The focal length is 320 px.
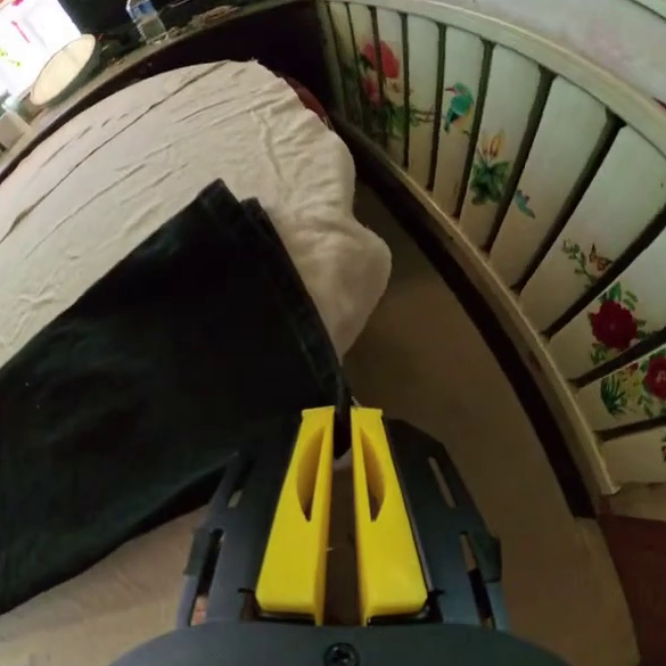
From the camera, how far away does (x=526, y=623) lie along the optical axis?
61.2 centimetres

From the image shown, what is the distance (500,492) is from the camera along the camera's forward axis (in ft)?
2.701

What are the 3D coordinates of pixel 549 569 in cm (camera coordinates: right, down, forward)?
(72.8, 72.3, 68.3)

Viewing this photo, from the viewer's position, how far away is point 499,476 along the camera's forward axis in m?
0.845

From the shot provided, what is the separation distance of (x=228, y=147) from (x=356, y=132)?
943mm

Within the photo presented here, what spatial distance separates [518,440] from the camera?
0.881 metres

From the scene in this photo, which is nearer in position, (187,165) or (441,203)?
(187,165)

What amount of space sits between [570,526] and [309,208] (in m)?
1.177

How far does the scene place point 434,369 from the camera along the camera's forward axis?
1.014 metres

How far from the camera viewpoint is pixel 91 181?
0.406 meters

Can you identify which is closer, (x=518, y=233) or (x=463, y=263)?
(x=518, y=233)

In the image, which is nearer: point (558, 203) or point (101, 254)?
point (101, 254)

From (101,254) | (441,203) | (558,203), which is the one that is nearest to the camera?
(101,254)

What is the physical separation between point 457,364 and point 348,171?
2.790ft

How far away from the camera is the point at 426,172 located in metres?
0.866

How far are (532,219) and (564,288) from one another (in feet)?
0.499

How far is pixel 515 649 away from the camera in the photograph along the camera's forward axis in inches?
1.18

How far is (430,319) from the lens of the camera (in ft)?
3.560

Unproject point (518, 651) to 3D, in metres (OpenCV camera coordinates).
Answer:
(0.033, 0.052, 0.029)

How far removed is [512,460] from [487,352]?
372mm

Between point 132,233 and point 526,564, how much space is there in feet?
4.097

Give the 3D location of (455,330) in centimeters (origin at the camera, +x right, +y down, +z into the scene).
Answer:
(42.4, -2.0, 105.7)

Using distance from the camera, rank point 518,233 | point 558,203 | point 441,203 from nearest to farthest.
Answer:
point 558,203 → point 518,233 → point 441,203
